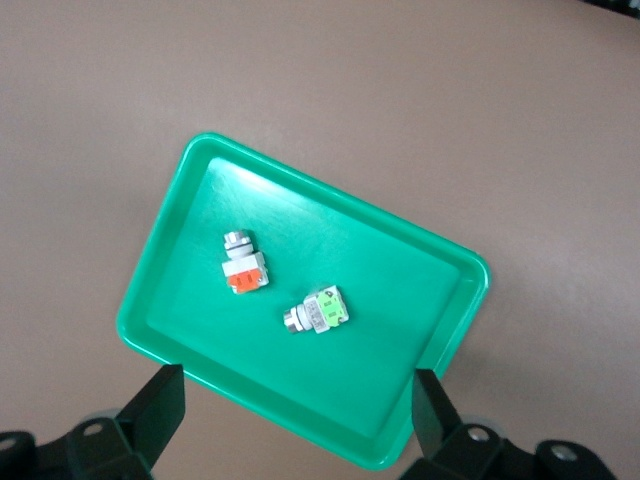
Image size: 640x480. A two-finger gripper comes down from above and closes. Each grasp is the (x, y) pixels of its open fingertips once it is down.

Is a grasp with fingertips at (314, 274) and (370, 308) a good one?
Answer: No

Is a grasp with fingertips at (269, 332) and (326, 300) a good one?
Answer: No

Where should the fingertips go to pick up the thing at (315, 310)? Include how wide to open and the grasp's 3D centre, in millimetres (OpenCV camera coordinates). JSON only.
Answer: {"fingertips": [[305, 285], [327, 334]], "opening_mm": 58, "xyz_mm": [-7, 70, 413]}

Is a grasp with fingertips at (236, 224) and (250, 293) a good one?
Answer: Yes

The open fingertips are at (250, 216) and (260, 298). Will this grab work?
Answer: Yes

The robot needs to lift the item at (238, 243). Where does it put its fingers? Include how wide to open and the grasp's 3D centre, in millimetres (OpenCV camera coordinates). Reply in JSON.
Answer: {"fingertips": [[220, 265], [271, 252]], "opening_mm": 59, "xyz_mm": [-83, 16, 417]}

